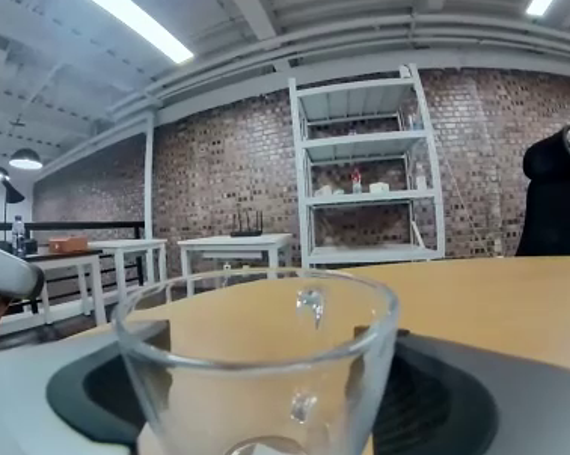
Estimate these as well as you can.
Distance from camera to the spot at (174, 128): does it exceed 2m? Yep
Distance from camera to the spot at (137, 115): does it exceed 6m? Nope
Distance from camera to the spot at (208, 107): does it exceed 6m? Nope
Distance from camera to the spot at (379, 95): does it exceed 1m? Yep
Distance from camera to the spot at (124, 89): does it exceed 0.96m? Yep
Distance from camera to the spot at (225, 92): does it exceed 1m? Yep
